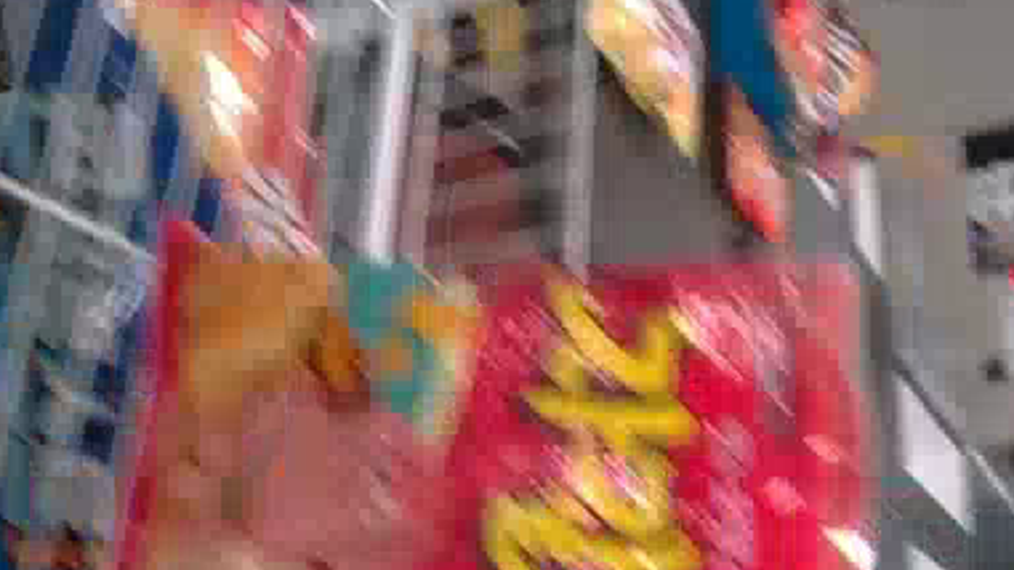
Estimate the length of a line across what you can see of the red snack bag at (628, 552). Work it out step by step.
True size ≈ 12.0 cm
Endpoints: (445, 552), (863, 552)
Apparent size = 863 − 445 = 418 px
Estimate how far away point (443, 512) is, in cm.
27.9
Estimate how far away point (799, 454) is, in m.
0.293
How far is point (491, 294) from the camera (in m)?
0.303
